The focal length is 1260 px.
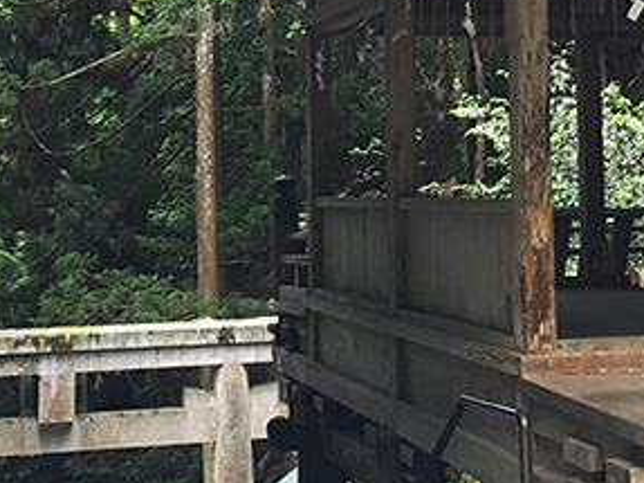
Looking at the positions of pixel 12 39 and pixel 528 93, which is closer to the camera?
pixel 528 93

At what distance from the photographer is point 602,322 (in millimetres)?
8538

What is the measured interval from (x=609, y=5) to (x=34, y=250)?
1192cm

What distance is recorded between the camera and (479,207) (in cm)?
758

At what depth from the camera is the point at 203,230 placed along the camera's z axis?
20.7 metres

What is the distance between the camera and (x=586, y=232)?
12.4 meters

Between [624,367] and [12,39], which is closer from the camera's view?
[624,367]

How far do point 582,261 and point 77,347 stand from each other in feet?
17.9

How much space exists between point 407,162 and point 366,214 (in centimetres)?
108

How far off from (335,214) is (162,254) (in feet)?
37.7

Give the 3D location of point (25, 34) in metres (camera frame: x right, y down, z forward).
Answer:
(-5.18, -3.64, 22.26)

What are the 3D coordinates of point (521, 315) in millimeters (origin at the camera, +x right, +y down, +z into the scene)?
(1092, 403, 6850)

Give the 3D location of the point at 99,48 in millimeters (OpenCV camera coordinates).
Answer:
(-3930, -3437, 22435)

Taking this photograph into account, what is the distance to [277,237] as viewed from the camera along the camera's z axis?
12918 millimetres

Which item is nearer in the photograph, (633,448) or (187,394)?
(633,448)

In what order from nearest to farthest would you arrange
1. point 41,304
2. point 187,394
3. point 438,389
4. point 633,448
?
point 633,448 < point 438,389 < point 187,394 < point 41,304

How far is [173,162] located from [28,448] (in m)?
9.78

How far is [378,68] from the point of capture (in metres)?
22.2

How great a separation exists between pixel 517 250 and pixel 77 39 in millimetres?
16813

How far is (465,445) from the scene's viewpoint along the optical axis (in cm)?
768

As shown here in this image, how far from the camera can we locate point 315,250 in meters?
11.5

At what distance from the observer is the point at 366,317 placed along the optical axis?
958 cm

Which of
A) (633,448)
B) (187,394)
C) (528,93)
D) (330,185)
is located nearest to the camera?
(633,448)
